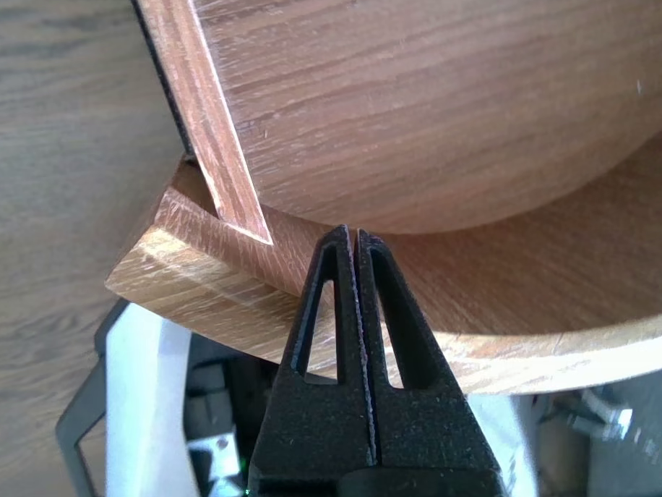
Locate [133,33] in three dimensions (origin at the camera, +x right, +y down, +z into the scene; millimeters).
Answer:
(-269, -291, 632)

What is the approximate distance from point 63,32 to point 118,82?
0.289ft

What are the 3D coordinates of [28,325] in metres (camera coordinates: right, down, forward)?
(-0.486, 0.123, 0.730)

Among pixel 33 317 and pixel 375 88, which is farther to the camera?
pixel 33 317

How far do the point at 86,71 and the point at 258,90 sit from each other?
58.1cm

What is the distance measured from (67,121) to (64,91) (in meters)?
0.040

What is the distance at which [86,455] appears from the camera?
583mm

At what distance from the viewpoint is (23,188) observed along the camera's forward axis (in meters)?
0.665

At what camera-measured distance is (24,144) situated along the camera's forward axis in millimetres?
647

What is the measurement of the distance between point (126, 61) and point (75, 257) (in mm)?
302

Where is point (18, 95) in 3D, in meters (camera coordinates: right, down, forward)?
(-0.428, -0.209, 0.628)

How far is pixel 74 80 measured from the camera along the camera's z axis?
63.5 cm

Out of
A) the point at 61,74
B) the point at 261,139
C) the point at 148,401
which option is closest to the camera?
the point at 261,139

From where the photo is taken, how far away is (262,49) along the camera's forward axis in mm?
172

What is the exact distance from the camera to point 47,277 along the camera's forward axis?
71.2 centimetres

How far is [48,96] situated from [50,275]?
0.874 feet

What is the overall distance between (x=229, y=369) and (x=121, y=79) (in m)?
0.425

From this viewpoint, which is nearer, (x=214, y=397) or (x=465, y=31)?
(x=465, y=31)

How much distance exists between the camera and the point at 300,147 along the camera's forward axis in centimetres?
18.3

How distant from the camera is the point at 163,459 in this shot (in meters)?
0.536

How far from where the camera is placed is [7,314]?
0.717m

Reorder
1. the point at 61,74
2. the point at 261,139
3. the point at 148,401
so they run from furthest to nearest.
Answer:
1. the point at 61,74
2. the point at 148,401
3. the point at 261,139
